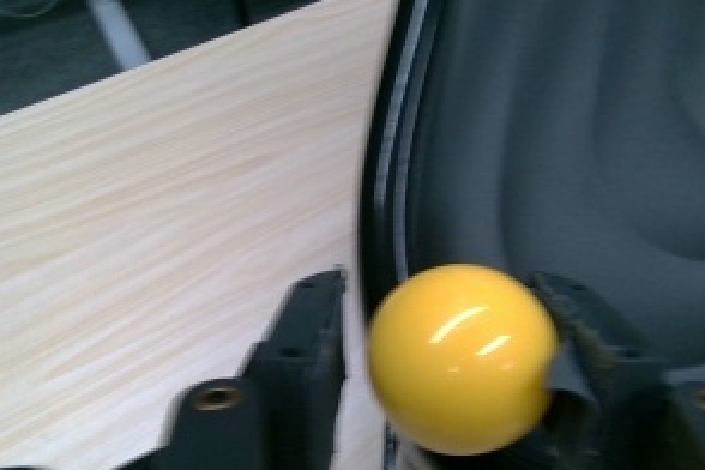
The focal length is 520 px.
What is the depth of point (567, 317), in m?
0.087
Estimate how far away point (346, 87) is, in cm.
32.1
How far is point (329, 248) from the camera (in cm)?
26.1
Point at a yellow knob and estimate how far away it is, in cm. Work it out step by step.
Pixel: (461, 332)
Opposite edges: (464, 264), (464, 454)
Apparent size = 454 − 264 = 190 px
Physical size ≈ 3.2 cm
Distance from the camera = focal length × physical size ÷ apparent size = 520 × 3.2 ÷ 190 = 8.8 cm
